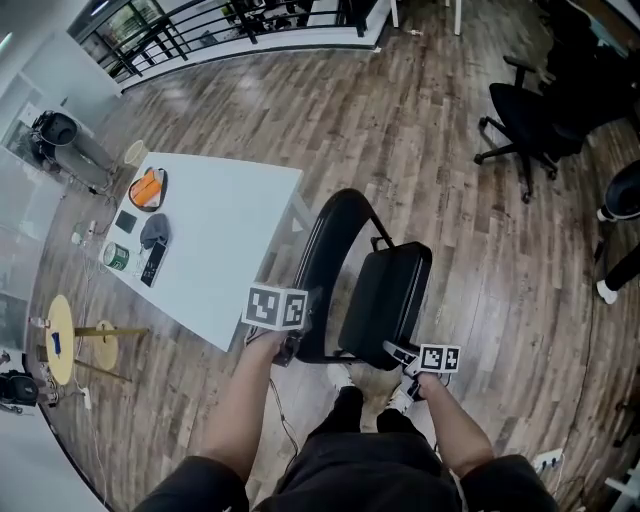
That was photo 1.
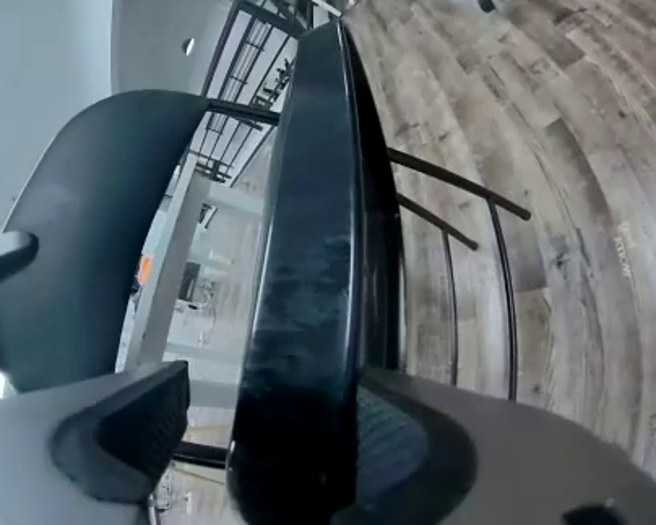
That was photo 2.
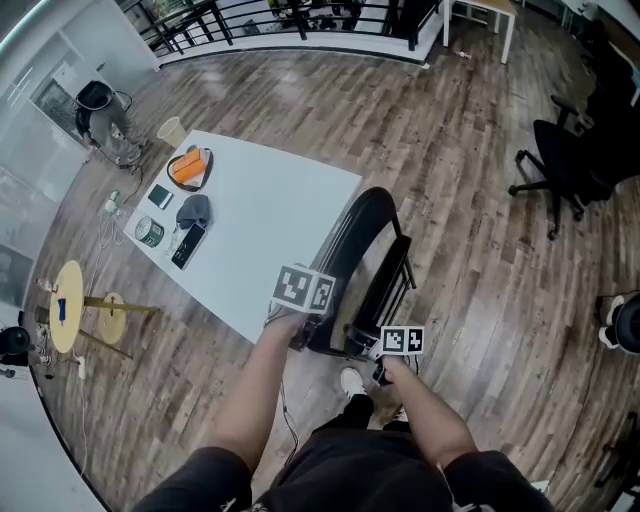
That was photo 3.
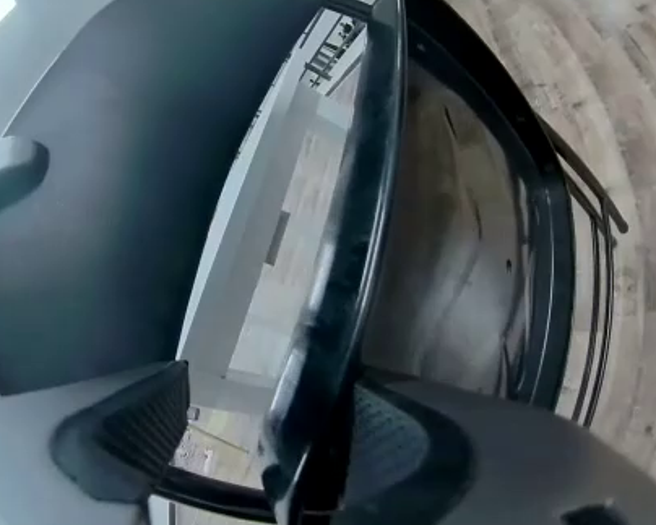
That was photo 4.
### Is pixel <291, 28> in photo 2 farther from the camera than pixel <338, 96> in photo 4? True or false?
False.

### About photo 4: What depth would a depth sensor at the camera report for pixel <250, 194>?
28.8 cm.

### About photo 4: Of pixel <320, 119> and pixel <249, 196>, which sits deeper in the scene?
Pixel <320, 119>.

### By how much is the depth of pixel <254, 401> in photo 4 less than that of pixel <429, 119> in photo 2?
59.6 cm.

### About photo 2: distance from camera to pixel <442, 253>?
78.7 cm.

